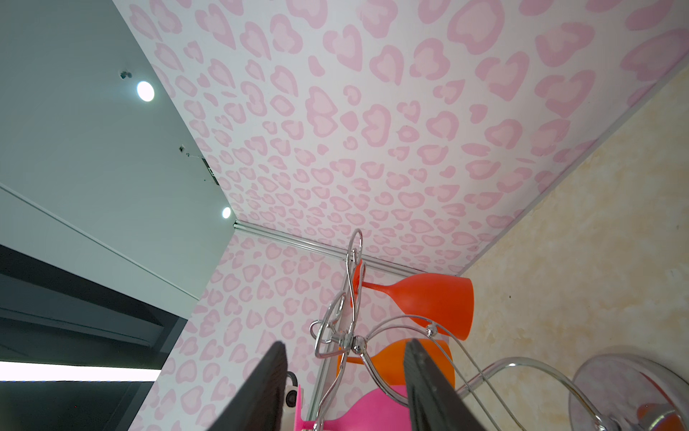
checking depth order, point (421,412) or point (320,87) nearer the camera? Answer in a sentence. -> Point (421,412) is closer.
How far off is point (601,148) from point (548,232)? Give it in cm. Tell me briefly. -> Approximately 15.2 cm.
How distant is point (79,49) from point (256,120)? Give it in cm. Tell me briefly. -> ~151.1 cm
